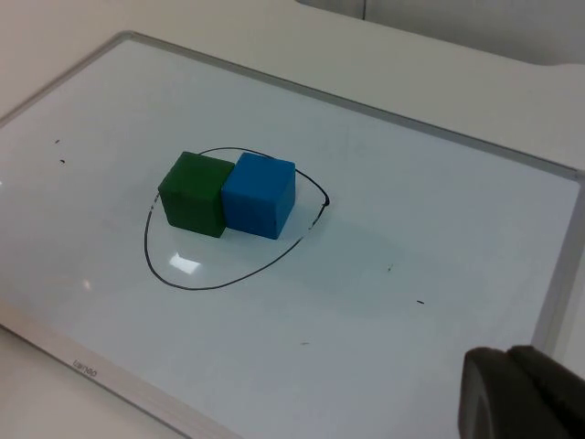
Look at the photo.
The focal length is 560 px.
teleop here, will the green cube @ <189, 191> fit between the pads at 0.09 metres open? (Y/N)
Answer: Y
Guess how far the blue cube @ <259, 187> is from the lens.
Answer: 45.9 centimetres
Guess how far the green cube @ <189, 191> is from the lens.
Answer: 45.8 centimetres
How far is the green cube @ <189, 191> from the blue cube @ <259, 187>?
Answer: 5.7 centimetres
